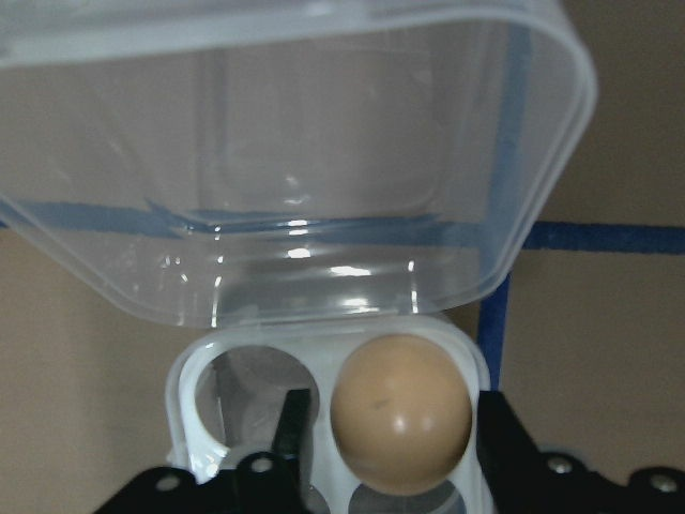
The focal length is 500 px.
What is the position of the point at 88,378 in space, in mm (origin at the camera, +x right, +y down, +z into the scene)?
(-101, 47, 193)

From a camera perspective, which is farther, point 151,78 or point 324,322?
point 151,78

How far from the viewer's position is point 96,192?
0.179 metres

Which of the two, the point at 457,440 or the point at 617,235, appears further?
the point at 617,235

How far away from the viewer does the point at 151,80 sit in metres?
0.171

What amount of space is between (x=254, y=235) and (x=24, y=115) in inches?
3.55

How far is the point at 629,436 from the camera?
0.193 m

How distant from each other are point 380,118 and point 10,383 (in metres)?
0.176

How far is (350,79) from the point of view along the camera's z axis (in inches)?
6.68

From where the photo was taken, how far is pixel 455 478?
0.529 feet

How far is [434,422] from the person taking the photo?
0.423 ft

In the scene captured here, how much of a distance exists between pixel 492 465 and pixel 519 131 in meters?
0.110

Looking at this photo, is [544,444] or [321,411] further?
[544,444]

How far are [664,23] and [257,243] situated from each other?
0.516ft

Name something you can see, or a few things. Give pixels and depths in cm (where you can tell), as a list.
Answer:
- clear tray (204,375)
- egg (401,411): 12.8 cm

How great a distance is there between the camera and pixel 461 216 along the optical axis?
178 millimetres

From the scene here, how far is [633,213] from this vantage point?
176mm

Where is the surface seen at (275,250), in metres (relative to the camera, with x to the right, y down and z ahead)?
(-0.026, -0.003, 0.181)
